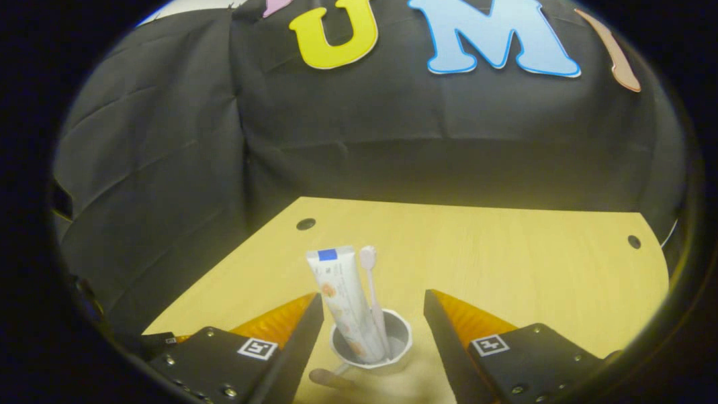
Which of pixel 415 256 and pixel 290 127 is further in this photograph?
pixel 290 127

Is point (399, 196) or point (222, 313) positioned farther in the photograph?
point (399, 196)

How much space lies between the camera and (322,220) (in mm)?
571

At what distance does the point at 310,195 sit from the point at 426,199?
1.292 feet

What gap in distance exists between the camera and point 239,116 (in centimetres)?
73.4

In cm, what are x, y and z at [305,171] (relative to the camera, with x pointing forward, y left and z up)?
(69.7, 17.9, 11.5)

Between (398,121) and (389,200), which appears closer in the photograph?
(398,121)

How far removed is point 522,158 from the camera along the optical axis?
0.374 meters

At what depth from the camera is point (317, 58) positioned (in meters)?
0.486

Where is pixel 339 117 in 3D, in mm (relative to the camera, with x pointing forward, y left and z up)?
(550, 56, 261)

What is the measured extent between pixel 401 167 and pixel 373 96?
8.61 inches

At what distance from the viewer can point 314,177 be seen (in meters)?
0.690

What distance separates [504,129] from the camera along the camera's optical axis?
14.49 inches

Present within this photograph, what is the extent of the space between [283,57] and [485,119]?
0.640 m

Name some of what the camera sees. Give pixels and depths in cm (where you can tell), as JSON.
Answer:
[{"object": "toothpaste", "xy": [345, 305]}, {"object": "toothbrush", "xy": [370, 291]}, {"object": "cup", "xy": [398, 339]}, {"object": "desktop", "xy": [513, 271], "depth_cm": 27.7}]

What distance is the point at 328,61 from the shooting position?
0.478m

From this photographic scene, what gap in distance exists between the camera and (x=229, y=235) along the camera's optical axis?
2.623 ft

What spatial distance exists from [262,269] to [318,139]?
1.420 feet
